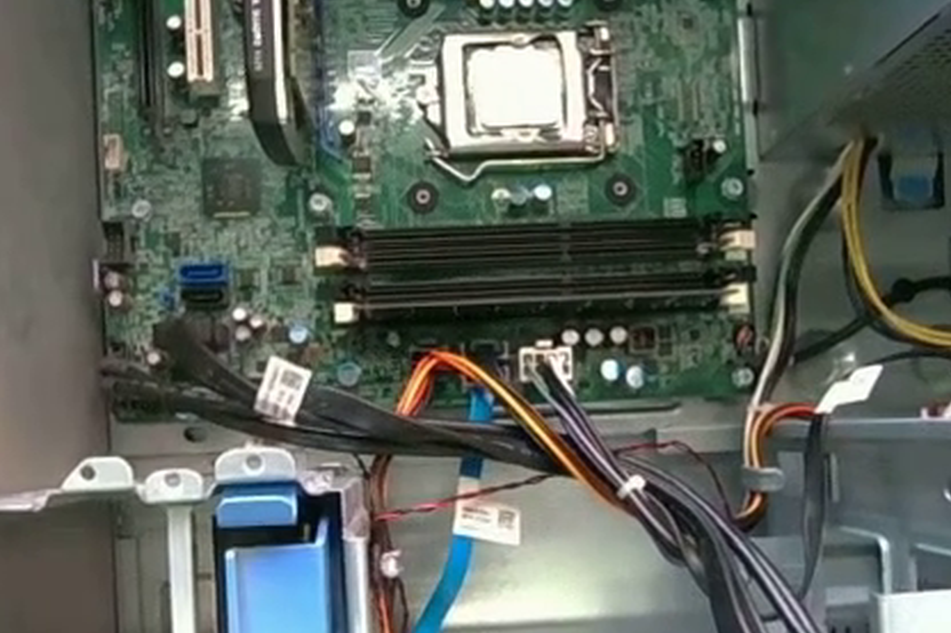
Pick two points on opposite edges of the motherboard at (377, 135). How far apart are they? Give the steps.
True size ≈ 24.2 cm
Endpoints: (101, 135), (741, 135)
Size in pixels = 741 − 101 = 640 px
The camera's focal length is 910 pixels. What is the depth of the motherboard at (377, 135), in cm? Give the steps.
Depth = focal length × true size / size in pixels = 910 × 24.2 / 640 = 34.4 cm
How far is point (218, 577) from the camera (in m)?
0.201
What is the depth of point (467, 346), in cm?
33.4
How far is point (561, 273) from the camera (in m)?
0.336
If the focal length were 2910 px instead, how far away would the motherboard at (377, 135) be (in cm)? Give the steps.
Depth = focal length × true size / size in pixels = 2910 × 24.2 / 640 = 110.0 cm
